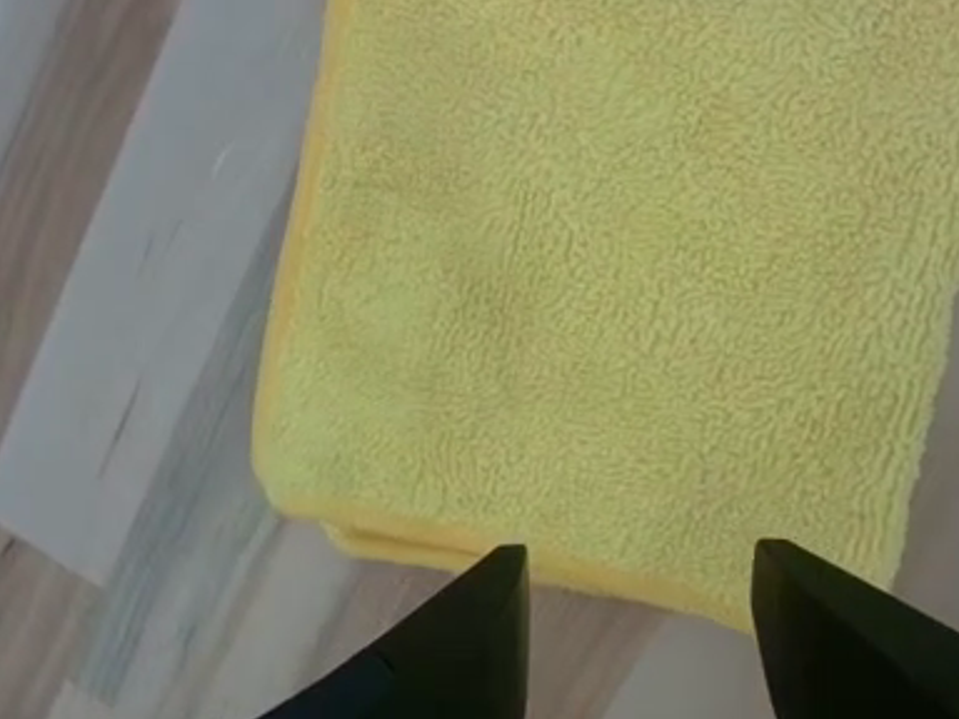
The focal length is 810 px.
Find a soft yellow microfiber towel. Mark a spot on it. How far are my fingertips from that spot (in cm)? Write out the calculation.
Where the fingertips would meet: at (637, 579), depth ≈ 11.0 cm
Soft yellow microfiber towel: at (635, 220), depth ≈ 18.3 cm
Forward = object depth - fingertip depth = 18.3 - 11.0 = 7.3 cm
Right of the fingertips ≈ 0.7 cm
Down from the fingertips ≈ -6.8 cm
Total distance = √(forward² + right² + down²) = √(7.3² + 0.7² + (-6.8)²) = 10.0 cm
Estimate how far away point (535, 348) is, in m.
0.19
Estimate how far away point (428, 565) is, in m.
0.20
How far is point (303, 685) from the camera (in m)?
0.21
